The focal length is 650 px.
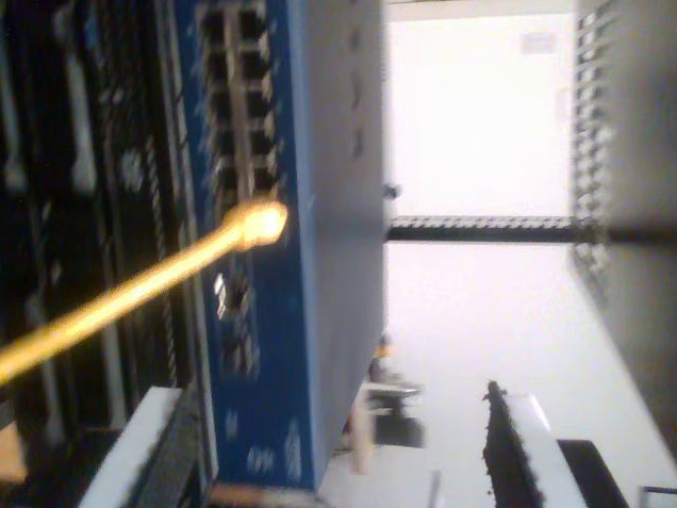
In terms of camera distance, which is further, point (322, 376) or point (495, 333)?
point (495, 333)

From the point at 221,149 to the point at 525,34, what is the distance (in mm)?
2187

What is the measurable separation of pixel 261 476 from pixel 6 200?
153mm

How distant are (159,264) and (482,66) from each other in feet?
7.07

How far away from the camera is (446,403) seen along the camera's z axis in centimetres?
253.2

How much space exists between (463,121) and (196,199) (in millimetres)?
2105

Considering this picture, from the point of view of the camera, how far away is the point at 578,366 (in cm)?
247.4

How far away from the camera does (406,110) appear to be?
228.4cm

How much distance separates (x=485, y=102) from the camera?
2.23 m

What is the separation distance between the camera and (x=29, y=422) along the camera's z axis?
0.29m

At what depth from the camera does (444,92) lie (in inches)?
88.83

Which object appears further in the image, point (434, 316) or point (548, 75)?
point (434, 316)

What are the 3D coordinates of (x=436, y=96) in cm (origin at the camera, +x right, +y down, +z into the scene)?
(34.3, -55.0, 226.2)

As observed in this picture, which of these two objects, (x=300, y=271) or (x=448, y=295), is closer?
(x=300, y=271)

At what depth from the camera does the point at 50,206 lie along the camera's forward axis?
0.25 m

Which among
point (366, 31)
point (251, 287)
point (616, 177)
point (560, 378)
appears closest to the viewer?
point (251, 287)

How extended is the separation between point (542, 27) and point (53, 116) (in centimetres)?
222.1

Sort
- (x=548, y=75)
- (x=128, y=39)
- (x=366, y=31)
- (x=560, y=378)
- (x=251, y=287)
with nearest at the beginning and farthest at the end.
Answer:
(x=128, y=39), (x=251, y=287), (x=366, y=31), (x=548, y=75), (x=560, y=378)

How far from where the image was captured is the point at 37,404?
0.931 feet

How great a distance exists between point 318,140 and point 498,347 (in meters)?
2.39

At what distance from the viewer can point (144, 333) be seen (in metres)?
0.26

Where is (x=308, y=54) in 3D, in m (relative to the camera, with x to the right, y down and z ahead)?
(-0.011, -0.073, 0.239)

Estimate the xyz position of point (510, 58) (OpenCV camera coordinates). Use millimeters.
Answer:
(586, -668, 2213)
